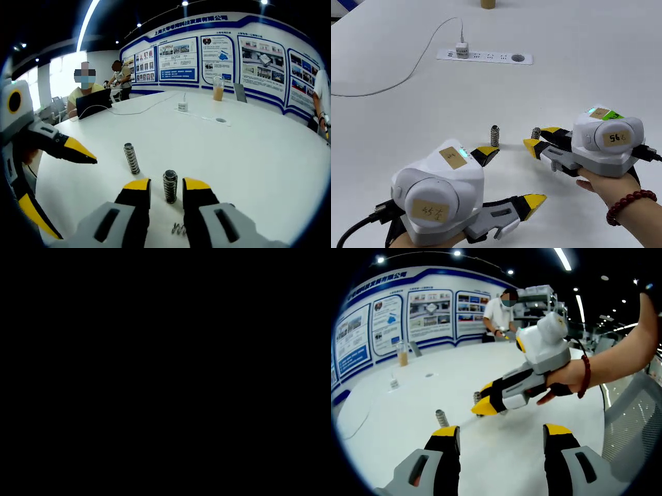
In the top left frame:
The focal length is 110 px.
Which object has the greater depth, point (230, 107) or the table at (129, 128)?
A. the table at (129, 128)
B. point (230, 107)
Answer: B
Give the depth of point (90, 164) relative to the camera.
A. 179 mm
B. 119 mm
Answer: A
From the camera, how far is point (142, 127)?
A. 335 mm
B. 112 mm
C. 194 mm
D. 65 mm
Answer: A
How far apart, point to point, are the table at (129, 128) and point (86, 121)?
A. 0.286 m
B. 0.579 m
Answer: A
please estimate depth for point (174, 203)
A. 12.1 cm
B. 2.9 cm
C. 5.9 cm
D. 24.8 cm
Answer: A
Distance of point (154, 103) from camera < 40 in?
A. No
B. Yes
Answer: B
